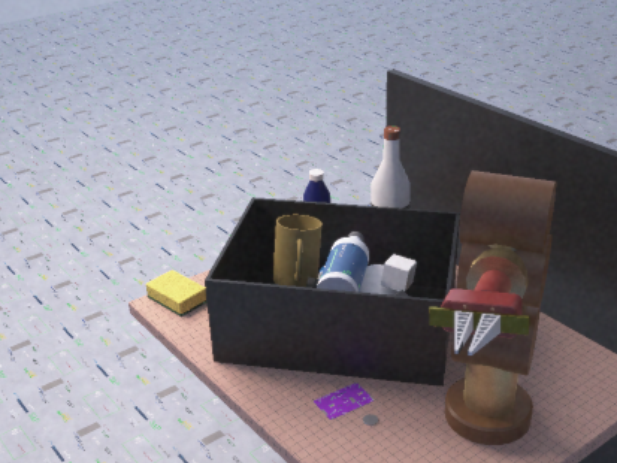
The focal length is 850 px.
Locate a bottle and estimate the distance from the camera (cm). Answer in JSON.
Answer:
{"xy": [345, 265], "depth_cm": 141.8}

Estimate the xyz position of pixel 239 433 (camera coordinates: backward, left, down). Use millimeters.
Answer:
(-2193, 178, 523)

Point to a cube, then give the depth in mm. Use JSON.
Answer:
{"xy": [398, 272], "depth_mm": 1431}

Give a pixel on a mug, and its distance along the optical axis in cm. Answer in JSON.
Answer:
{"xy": [296, 250], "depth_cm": 153.0}

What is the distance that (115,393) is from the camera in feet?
7.707

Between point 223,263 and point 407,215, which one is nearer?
point 223,263

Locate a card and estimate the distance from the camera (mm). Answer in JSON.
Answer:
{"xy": [342, 401], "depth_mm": 1388}

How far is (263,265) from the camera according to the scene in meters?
1.726

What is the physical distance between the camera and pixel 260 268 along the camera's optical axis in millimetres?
1731

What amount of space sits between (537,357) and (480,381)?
245 millimetres

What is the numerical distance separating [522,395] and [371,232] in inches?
17.78

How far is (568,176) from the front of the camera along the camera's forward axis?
1.552 m

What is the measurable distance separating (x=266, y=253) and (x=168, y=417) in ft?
2.509

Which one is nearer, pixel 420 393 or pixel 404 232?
pixel 420 393

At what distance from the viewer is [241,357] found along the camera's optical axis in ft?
4.829

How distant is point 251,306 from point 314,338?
0.117 meters

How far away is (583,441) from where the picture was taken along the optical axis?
1289 millimetres

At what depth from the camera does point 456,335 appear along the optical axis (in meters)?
0.982

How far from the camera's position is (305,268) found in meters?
1.545

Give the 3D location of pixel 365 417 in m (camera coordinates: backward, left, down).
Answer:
(-1.350, -0.090, 0.297)
